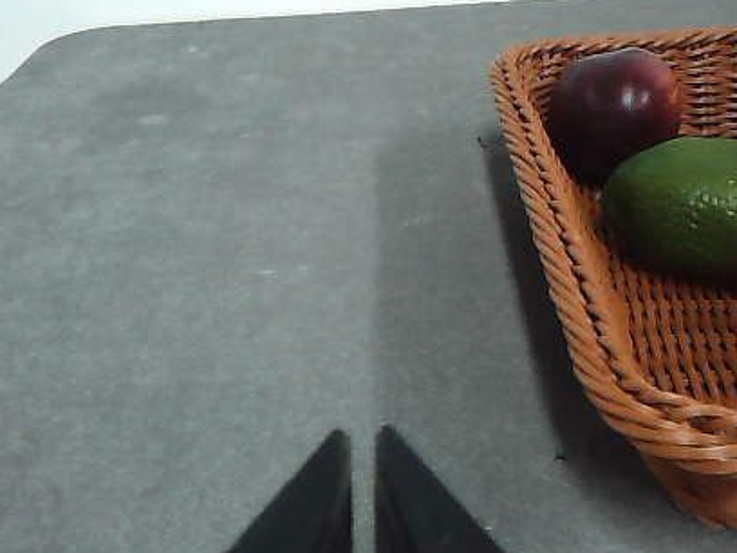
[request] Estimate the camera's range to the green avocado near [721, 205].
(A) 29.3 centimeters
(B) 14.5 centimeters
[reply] (A)
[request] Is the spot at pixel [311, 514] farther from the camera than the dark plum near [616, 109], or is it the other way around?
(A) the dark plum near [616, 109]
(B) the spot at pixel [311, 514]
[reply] (A)
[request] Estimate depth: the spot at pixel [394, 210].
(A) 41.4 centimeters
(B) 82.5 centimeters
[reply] (A)
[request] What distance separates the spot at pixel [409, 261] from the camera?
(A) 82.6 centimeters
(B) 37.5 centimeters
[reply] (B)
